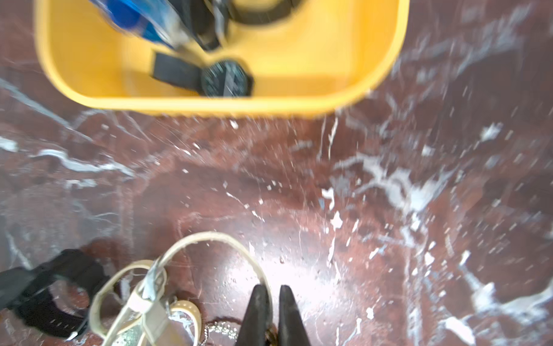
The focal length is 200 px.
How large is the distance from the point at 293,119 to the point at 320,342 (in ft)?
0.64

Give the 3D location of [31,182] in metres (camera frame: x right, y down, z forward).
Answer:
(-0.271, 0.010, 0.218)

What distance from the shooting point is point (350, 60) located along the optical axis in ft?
0.60

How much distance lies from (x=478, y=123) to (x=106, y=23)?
337mm

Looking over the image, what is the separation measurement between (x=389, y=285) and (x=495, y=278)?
84 mm

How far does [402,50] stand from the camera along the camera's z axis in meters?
0.18

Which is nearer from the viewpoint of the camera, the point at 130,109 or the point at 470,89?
the point at 130,109

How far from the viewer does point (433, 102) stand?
18.1 centimetres

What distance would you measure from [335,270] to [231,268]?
0.322 feet

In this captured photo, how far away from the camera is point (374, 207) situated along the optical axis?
0.18 m

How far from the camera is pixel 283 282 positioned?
0.630ft

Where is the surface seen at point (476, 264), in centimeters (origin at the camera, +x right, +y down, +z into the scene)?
(16.9, 7.2, 17.8)

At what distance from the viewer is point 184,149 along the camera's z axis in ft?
0.66

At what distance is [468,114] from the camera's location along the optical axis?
0.587ft

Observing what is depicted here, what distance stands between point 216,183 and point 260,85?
0.315ft

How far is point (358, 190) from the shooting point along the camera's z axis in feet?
0.61

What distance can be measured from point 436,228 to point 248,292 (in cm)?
17.7

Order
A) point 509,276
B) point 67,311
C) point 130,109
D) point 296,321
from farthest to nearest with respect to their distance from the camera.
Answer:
1. point 67,311
2. point 509,276
3. point 130,109
4. point 296,321

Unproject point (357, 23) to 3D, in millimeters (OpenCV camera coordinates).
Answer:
(69, -118, 180)

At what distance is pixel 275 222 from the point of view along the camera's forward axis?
7.61 inches

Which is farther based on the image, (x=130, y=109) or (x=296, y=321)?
(x=130, y=109)

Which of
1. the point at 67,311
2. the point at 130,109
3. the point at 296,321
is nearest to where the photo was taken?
the point at 296,321

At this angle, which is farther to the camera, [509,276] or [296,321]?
[509,276]
